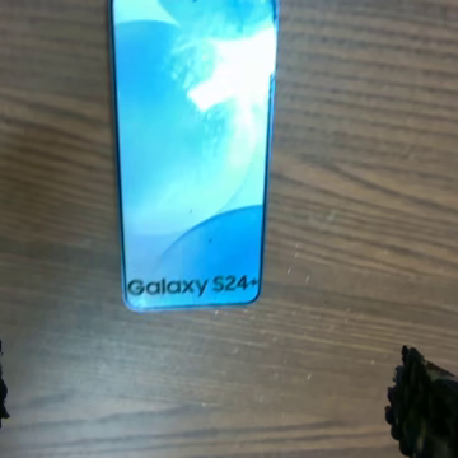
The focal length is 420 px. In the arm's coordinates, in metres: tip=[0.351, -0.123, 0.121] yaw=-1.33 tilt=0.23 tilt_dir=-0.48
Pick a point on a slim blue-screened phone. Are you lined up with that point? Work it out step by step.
Slim blue-screened phone: pixel (192, 45)
Where the gripper would land: (164, 229)
Error right in the image ≈ 0.013 m
Error up in the image ≈ 0.087 m
Image right, in the arm's axes = (cos(yaw), sin(yaw)) = (cos(-1.33), sin(-1.33)) = (0.238, -0.971)
Image up, in the arm's axes = (-sin(yaw), cos(yaw)) = (0.971, 0.238)
Move = error right · image right + error up · image up = 0.013 · (0.238, -0.971) + 0.087 · (0.971, 0.238) = (0.088, 0.008) m
Goal = tip + move = (0.351, -0.123) + (0.088, 0.008) = (0.439, -0.115) m
Length of the move = √(0.088² + 0.008²) = 0.088 m
Lined up (within 0.02 m)? 0.088 ≥ 0.02, so no
